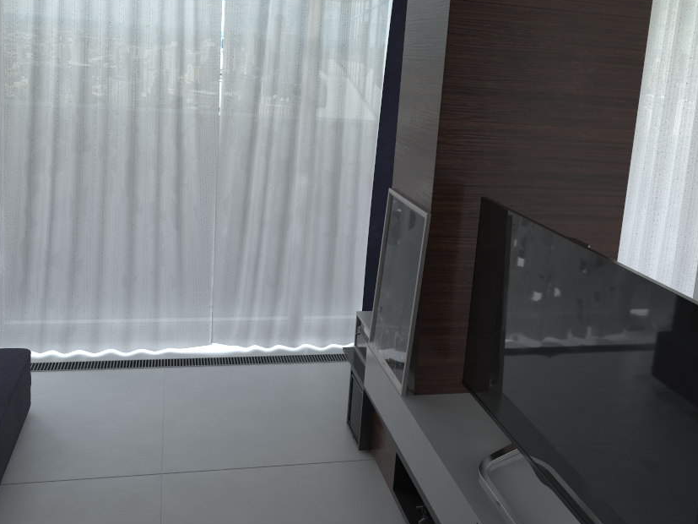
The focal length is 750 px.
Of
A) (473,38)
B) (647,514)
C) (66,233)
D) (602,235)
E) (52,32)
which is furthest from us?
(66,233)

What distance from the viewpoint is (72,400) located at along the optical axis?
12.3 feet

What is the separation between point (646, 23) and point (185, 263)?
271 cm

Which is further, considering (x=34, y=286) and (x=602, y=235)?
(x=34, y=286)

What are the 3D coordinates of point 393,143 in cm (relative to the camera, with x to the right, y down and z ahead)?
(26, -69, 431)

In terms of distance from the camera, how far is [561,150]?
273cm

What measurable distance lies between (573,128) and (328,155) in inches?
71.6

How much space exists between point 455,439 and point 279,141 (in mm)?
2205

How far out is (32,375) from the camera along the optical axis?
3.96 meters

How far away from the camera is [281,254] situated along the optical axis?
433 centimetres

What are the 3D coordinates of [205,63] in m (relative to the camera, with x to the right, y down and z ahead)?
(-0.78, -1.07, 3.98)

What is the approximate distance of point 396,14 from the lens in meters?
4.09

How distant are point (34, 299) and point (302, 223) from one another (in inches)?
59.5

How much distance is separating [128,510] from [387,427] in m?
1.02

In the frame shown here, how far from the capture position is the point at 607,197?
283 centimetres

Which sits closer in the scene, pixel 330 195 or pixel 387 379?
pixel 387 379

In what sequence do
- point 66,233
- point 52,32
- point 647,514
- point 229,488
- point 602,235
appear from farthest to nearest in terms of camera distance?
point 66,233 → point 52,32 → point 229,488 → point 602,235 → point 647,514

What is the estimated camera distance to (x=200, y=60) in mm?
3945

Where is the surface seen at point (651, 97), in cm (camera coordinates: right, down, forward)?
(159, -86, 381)

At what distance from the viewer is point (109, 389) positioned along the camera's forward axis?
388 cm

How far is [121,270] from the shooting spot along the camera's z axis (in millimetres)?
4187

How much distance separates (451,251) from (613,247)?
2.20 ft

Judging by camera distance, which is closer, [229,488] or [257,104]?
[229,488]
